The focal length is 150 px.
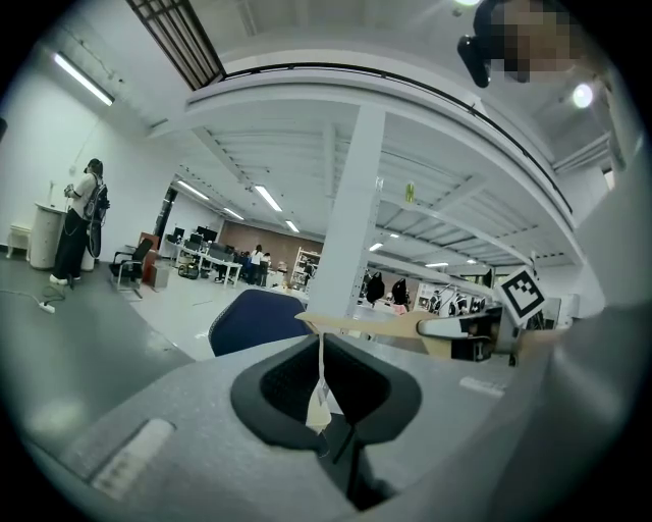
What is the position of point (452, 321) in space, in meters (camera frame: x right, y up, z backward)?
(0.180, -0.088, -0.168)

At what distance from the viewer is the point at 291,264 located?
5.062 meters

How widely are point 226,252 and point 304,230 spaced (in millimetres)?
2591

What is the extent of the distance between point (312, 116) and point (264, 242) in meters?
4.469

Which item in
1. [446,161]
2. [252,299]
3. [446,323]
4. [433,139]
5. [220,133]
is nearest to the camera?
[446,323]

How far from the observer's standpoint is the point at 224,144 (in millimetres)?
2065

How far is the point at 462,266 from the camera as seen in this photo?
13.280 ft

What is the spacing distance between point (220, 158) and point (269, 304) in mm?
3119

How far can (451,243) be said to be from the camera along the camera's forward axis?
1.351 metres

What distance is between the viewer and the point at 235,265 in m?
4.359

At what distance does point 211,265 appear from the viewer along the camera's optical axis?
462.9cm

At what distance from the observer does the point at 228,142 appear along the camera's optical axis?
2.013 metres

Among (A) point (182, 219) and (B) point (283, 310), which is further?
(A) point (182, 219)

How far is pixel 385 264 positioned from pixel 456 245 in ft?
3.670

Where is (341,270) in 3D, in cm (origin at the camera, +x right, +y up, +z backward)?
(10.3, -6.9, -86.5)

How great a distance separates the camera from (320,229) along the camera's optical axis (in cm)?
485.3

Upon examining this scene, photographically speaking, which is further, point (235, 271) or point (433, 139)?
point (235, 271)
